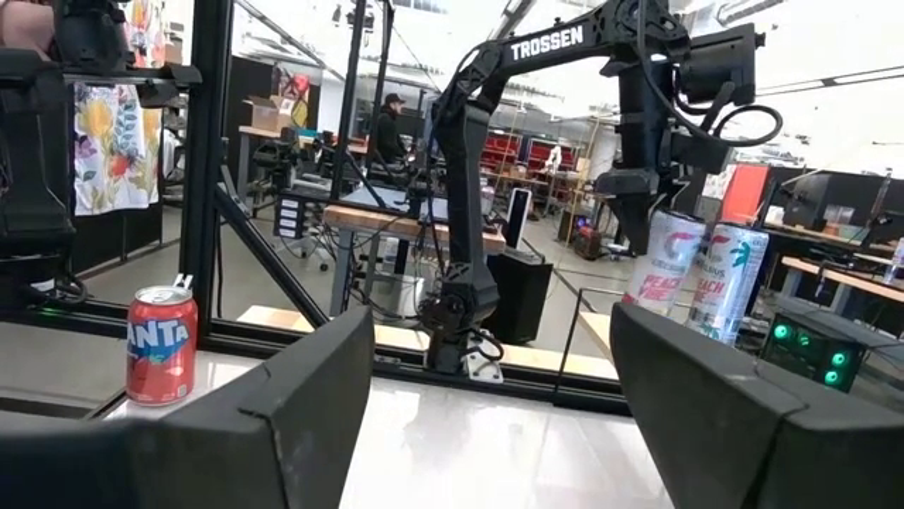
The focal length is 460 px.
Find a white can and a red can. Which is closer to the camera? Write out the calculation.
White can: pixel (726, 280), depth ~ 54.0 cm
Red can: pixel (161, 348), depth ~ 47.3 cm
Compare the depths: 47.3 < 54.0
Closer to the camera: red can
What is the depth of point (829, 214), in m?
3.407
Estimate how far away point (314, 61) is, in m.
4.424
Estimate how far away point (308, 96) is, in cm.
432.4
